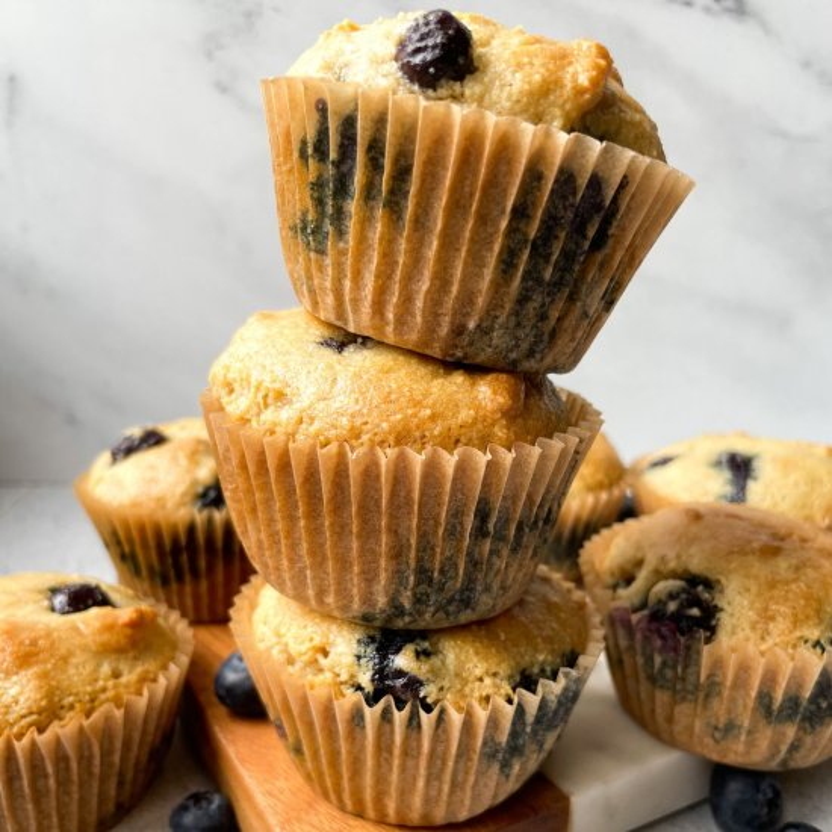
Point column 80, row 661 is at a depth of 0.281 m.
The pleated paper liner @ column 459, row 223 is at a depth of 0.240 m.
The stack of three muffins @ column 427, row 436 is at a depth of 0.249 m.
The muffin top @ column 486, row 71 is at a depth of 0.237 m.
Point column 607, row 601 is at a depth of 0.312 m.
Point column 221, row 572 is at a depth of 0.361 m.
